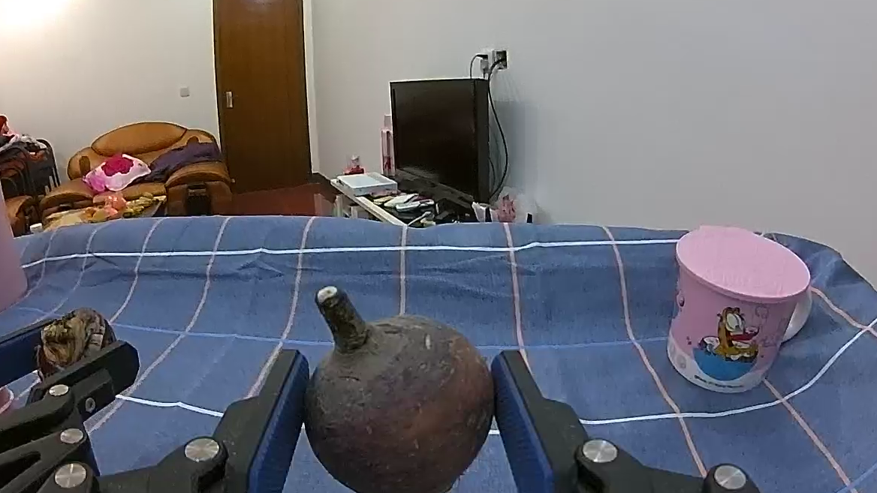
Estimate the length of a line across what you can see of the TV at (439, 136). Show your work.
True size ~ 47.6 cm
Edge pixels: (439, 80), (441, 197)
Size in the image = sqrt((441 - 439)**2 + (197 - 80)**2) = 117 px
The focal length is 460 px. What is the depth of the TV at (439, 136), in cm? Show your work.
Distance from the camera = focal length * true size / size in the image = 460 * 47.6 / 117 = 187.1 cm
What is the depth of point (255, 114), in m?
4.21
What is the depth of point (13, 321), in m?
0.35
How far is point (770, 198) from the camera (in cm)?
73.0
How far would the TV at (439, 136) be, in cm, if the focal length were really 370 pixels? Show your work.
Distance from the camera = focal length * true size / size in the image = 370 * 47.6 / 117 = 150.5 cm
